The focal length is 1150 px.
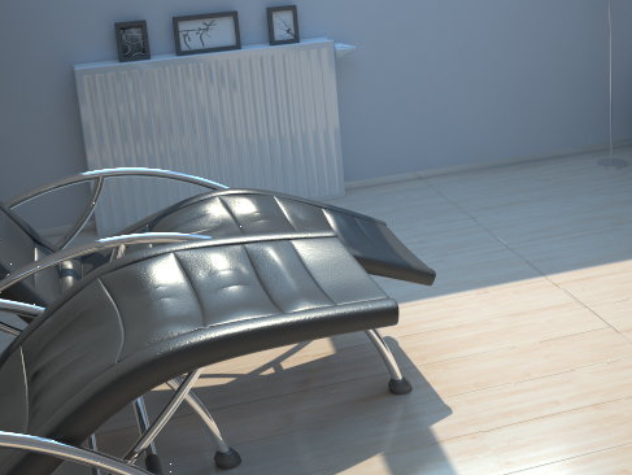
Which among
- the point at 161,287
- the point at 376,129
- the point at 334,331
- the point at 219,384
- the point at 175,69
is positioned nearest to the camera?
the point at 334,331

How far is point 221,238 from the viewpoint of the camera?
317cm

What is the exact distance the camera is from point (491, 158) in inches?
238

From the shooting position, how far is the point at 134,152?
17.9 ft

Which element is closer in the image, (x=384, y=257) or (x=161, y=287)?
(x=161, y=287)

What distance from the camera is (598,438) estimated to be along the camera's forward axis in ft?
11.0

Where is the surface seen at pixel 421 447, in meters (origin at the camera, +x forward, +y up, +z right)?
(3.43, -0.62, 0.31)

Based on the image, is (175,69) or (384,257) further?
(175,69)

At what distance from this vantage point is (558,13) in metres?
5.89

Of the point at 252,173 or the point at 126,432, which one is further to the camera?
the point at 252,173

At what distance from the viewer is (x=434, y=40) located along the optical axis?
5771 mm

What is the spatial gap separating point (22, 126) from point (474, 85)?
7.28 feet

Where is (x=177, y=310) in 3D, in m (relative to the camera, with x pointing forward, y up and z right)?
(2.79, -0.17, -0.32)

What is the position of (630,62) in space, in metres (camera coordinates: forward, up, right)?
(6.08, 0.95, 1.70)

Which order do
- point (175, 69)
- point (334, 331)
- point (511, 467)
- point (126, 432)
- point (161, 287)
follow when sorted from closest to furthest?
point (334, 331) → point (161, 287) → point (511, 467) → point (126, 432) → point (175, 69)

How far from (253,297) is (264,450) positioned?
0.84 m

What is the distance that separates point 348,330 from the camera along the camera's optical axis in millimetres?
2647

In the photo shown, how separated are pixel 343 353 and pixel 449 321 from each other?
441 millimetres

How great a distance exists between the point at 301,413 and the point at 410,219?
1849 mm

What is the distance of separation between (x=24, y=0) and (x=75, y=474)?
8.34 ft

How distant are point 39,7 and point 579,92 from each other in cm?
277

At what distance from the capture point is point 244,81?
18.0 feet

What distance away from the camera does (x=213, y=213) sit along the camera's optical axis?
4004 mm
